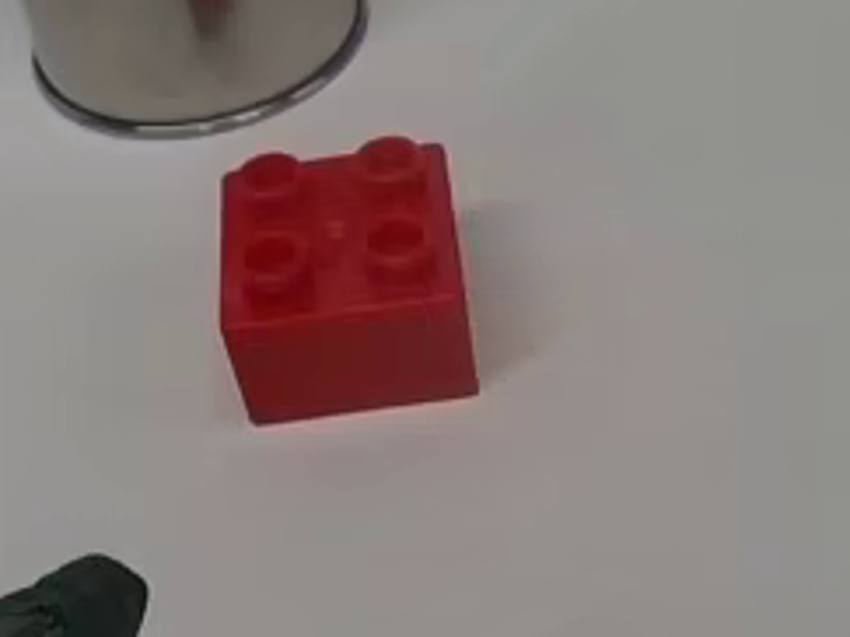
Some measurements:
Estimate the block's real width, not how big it looks in the image. Reply in plain English.
It measures about 0.030 metres.
depth of the block
Reply in plain English.
Somewhere near 0.174 metres.
